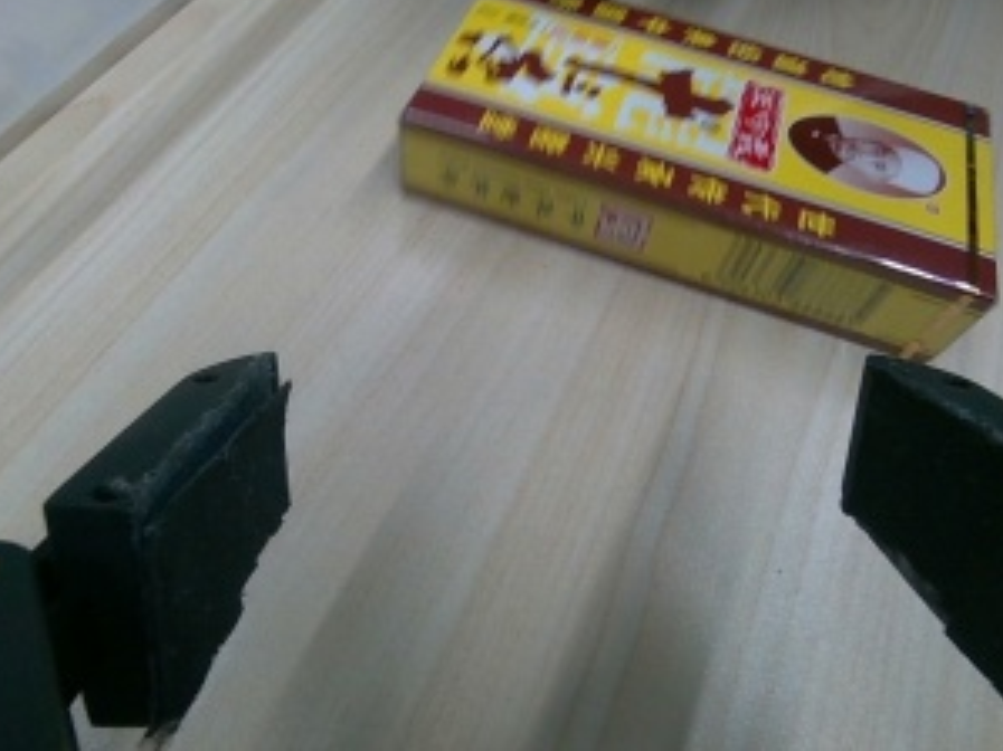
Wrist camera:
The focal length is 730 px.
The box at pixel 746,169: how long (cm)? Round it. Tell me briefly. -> The true length of the box at pixel 746,169, not its pixel size, is 12 centimeters.
